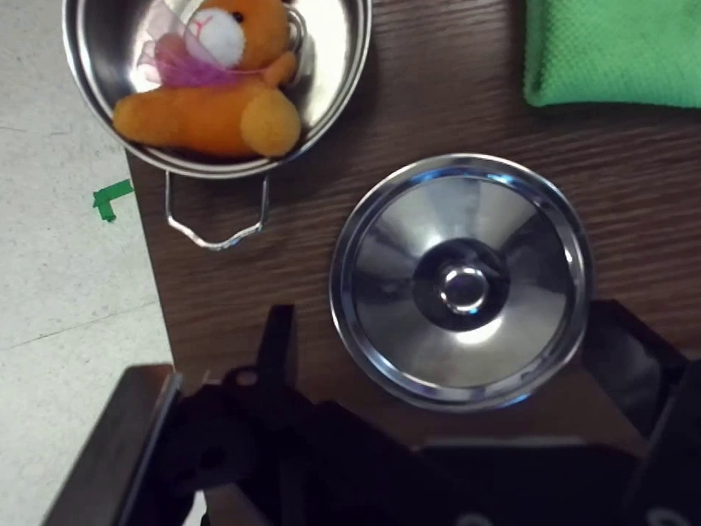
distance from the orange plush toy @ 201,117 to the round shiny lid @ 461,285? Roughly is fine.
112 mm.

Can you see whether the orange plush toy @ 201,117 or the round shiny lid @ 461,285 is farther from the camera?
The round shiny lid.

Can you tell if the green cloth @ 674,51 is more than 270 mm away from the camera?
No.

how far away is the silver pot @ 334,69 from the camera in this shot
Roughly is fine.
192 mm.

What's the depth to the spot at pixel 55,448? Roughly is fine.
1034 mm.

So which is further, the spot at pixel 670,378 or the spot at pixel 139,49?
The spot at pixel 139,49.

How much distance separates the camera from the spot at pixel 469,337? Roughly is fine.
208 mm.

Say the depth of the spot at pixel 235,205. Roughly is fine.
212 mm.

